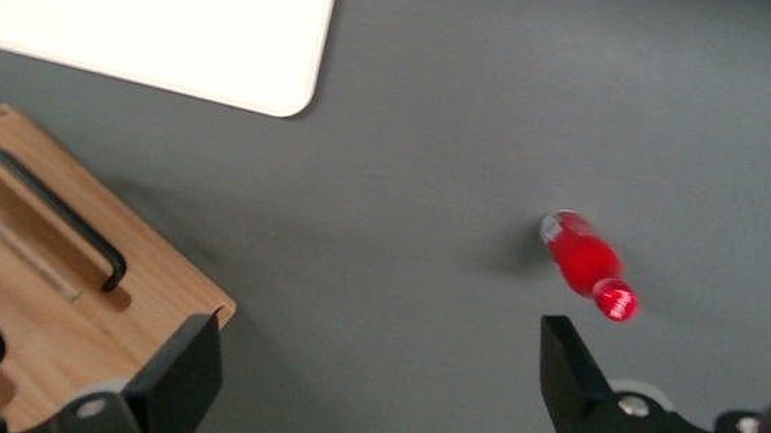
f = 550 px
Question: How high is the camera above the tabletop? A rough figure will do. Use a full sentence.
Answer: The camera is 23 inches above the tabletop.

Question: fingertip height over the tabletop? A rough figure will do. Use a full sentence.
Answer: To bring its tips level with the tabletop, the hand must descend 17 inches.

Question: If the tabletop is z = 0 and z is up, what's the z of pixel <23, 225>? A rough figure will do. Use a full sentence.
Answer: Relative to the tabletop, the height of pixel <23, 225> is 5 inches.

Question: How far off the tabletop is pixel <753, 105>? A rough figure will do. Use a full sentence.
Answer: Measured up from the tabletop, pixel <753, 105> is at 0 inches.

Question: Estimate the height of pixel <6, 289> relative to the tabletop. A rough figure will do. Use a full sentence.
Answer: Relative to the tabletop, the height of pixel <6, 289> is 8 inches.

